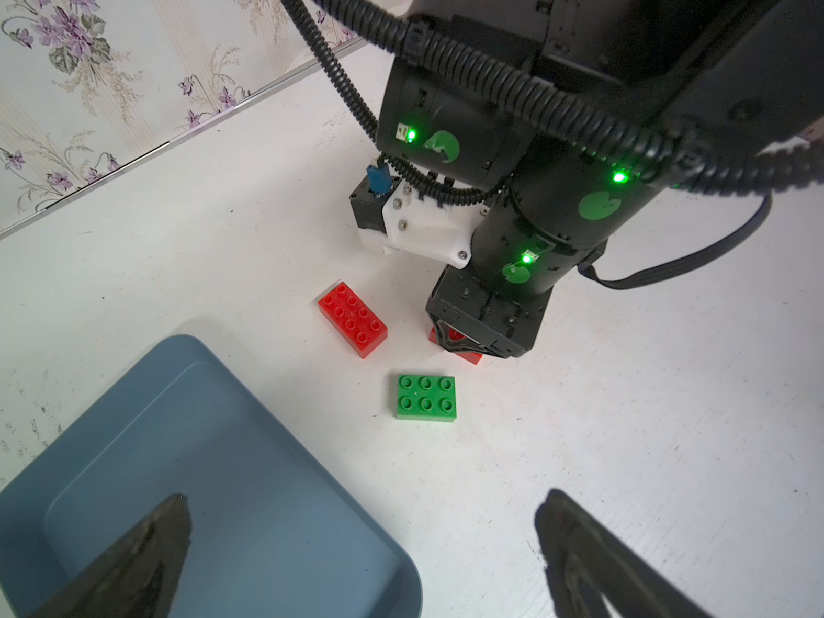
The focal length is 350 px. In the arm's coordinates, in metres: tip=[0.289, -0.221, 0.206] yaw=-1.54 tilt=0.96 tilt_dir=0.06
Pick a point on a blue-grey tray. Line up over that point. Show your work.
Blue-grey tray: pixel (294, 559)
Spot straight below the gripper: (381, 509)
Gap right in the image ≈ -0.065 m
Gap up in the image ≈ -0.030 m
Image right, in the arm's axes = (cos(yaw), sin(yaw)) = (cos(-1.54), sin(-1.54)) = (0.031, -1.000)
Image up, in the arm's axes = (-sin(yaw), cos(yaw)) = (1.000, 0.031)
Move = gap right × image right + gap up × image up = -0.065 × (0.031, -1.000) + (-0.030) × (1.000, 0.031) = (-0.032, 0.064) m
New position = tip + move = (0.289, -0.221) + (-0.032, 0.064) = (0.257, -0.157) m
Distance to move = √((-0.032)² + 0.064²) = 0.072 m
Lined up to begin with (within 0.02 m)? 0.072 ≥ 0.02, so no
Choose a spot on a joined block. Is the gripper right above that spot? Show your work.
Joined block: pixel (353, 319)
Spot straight below the gripper: (381, 509)
Gap right in the image ≈ -0.022 m
Gap up in the image ≈ 0.144 m
Image right, in the arm's axes = (cos(yaw), sin(yaw)) = (cos(-1.54), sin(-1.54)) = (0.031, -1.000)
Image up, in the arm's axes = (-sin(yaw), cos(yaw)) = (1.000, 0.031)
Move = gap right × image right + gap up × image up = -0.022 × (0.031, -1.000) + 0.144 × (1.000, 0.031) = (0.143, 0.026) m
New position = tip + move = (0.289, -0.221) + (0.143, 0.026) = (0.432, -0.195) m
Distance to move = √(0.143² + 0.026²) = 0.145 m
Lined up (within 0.02 m)? 0.145 ≥ 0.02, so no
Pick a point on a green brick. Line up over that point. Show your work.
Green brick: pixel (426, 393)
Spot straight below the gripper: (381, 509)
Gap right in the image ≈ 0.039 m
Gap up in the image ≈ 0.078 m
Image right, in the arm's axes = (cos(yaw), sin(yaw)) = (cos(-1.54), sin(-1.54)) = (0.031, -1.000)
Image up, in the arm's axes = (-sin(yaw), cos(yaw)) = (1.000, 0.031)
Move = gap right × image right + gap up × image up = 0.039 × (0.031, -1.000) + 0.078 × (1.000, 0.031) = (0.079, -0.037) m
New position = tip + move = (0.289, -0.221) + (0.079, -0.037) = (0.368, -0.258) m
Distance to move = √(0.079² + (-0.037)²) = 0.087 m
Lined up to begin with (within 0.02 m)? 0.087 ≥ 0.02, so no
